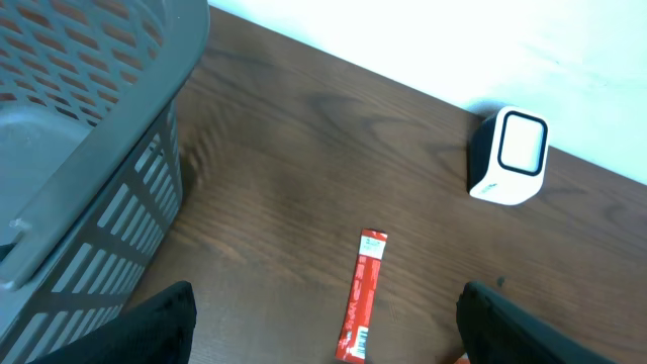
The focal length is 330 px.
Prompt: What's the forward offset of the white barcode scanner at (509,145) from the fingertips along the tool axis? No need to be exact.
Response: around 360 mm

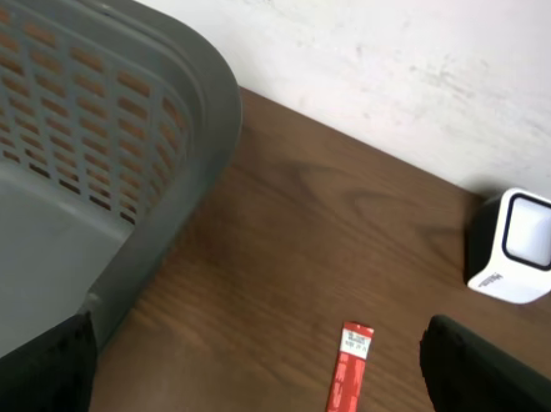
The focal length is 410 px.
Prompt: What's the forward offset of the basket at (48,100) from the fingertips along the tool axis? No need to be exact.
Response: around 248 mm

